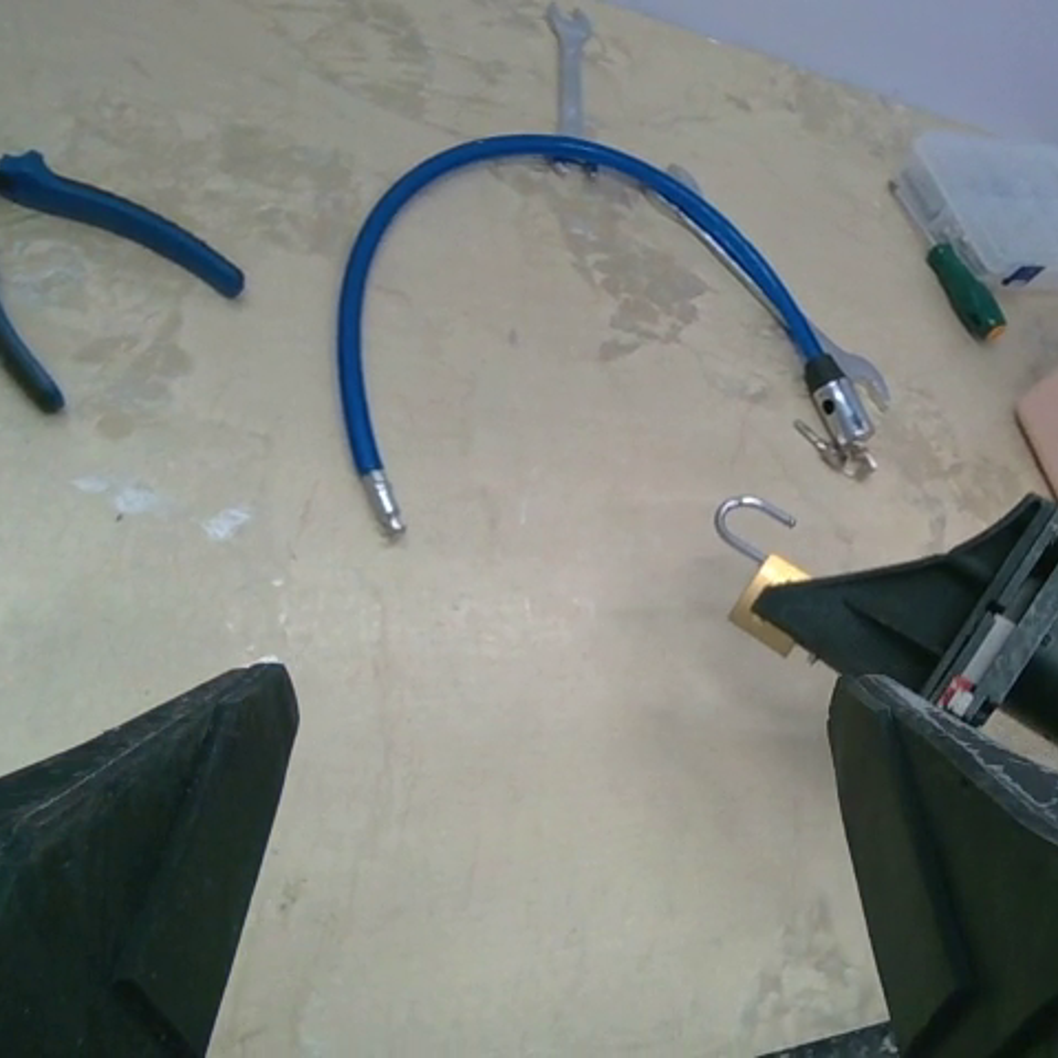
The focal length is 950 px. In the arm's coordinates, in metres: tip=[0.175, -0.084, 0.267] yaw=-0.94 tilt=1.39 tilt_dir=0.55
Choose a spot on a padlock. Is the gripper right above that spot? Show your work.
Padlock: at (783, 571)
Spot straight below the gripper: (293, 920)
Gap right in the image ≈ 0.174 m
Gap up in the image ≈ 0.144 m
Image right, in the arm's axes = (cos(yaw), sin(yaw)) = (cos(-0.94), sin(-0.94)) = (0.590, -0.808)
Image up, in the arm's axes = (-sin(yaw), cos(yaw)) = (0.808, 0.590)
Move = gap right × image right + gap up × image up = 0.174 × (0.590, -0.808) + 0.144 × (0.808, 0.590) = (0.219, -0.056) m
Target = tip + move = (0.175, -0.084) + (0.219, -0.056) = (0.394, -0.140) m
Length of the move = √(0.219² + (-0.056)²) = 0.226 m
Lined up (within 0.02 m)? 0.226 ≥ 0.02, so no
